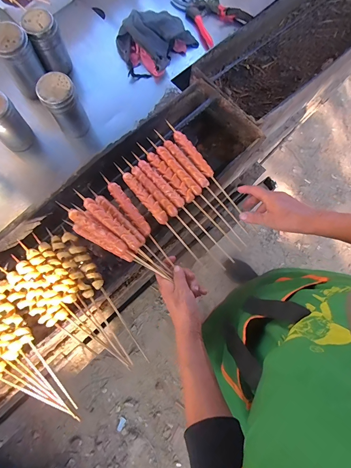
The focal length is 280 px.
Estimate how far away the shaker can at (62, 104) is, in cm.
54.8
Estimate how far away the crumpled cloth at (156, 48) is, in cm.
62.8
